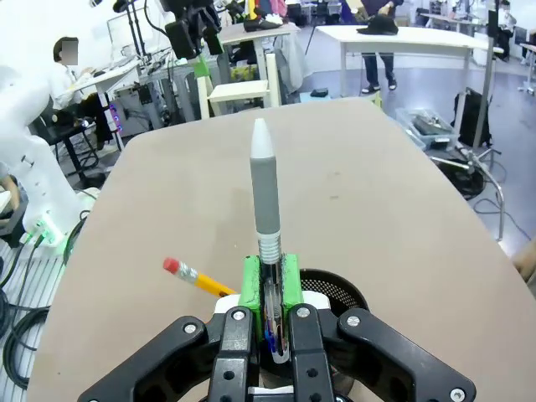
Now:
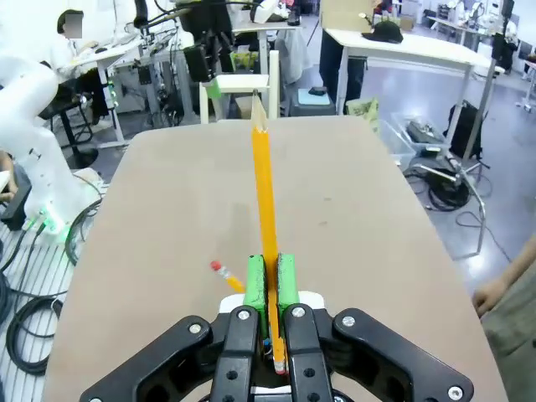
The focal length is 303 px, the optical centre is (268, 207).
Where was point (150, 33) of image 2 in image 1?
[146, 54]
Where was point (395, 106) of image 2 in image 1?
[400, 103]
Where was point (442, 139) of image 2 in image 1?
[450, 129]
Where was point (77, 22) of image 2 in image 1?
[73, 48]
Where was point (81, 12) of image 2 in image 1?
[76, 39]
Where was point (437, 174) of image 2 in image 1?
[450, 164]
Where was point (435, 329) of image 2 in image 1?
[478, 299]
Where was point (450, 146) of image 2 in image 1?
[459, 136]
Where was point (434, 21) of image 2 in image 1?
[427, 17]
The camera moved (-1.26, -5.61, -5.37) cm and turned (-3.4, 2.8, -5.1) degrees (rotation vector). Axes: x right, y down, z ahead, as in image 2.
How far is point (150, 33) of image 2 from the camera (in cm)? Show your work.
Match in image 1: (146, 54)
Lens distortion: too large to triangulate
Depth by eye ≈ 220.5 cm
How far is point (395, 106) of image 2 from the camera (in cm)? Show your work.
Match in image 1: (400, 103)
Lens distortion: too large to triangulate
Depth by eye ≈ 276.9 cm
